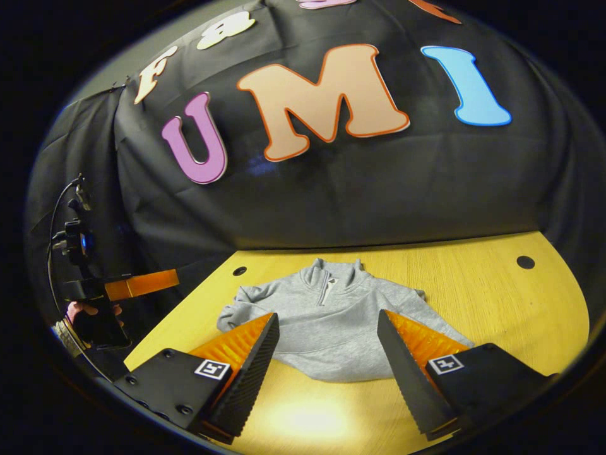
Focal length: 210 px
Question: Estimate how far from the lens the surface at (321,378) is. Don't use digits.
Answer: Twenty-three centimetres

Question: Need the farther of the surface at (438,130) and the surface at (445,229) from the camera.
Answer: The surface at (445,229)

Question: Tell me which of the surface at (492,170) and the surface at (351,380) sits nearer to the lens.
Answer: The surface at (351,380)

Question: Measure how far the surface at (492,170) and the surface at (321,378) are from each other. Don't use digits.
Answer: Sixty-two centimetres

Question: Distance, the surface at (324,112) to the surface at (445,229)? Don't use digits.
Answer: Forty-six centimetres

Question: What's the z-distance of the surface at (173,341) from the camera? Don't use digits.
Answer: Thirty-seven centimetres

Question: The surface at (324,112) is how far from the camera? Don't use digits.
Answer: Forty-one centimetres

